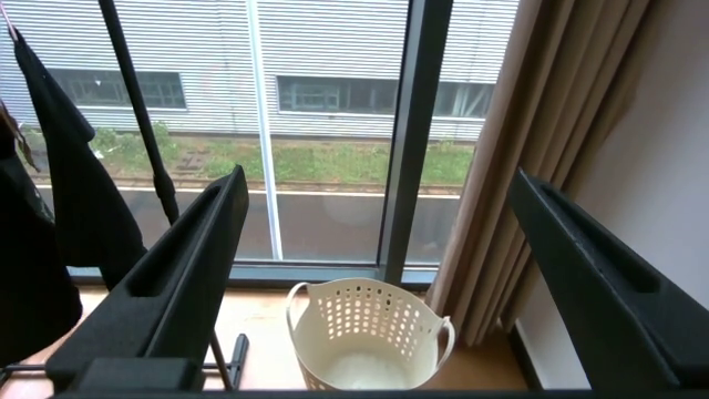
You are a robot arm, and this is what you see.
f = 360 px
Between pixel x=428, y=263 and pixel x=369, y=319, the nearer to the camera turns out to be pixel x=369, y=319.
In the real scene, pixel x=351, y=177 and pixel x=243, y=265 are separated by 0.62 m, point to point.
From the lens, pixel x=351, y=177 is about 1.37 m away.
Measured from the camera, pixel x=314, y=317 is 1.13 m away.
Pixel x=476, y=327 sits 1.29 m from the camera.
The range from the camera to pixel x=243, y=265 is 1.53 m.
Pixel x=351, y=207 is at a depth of 1.45 m.
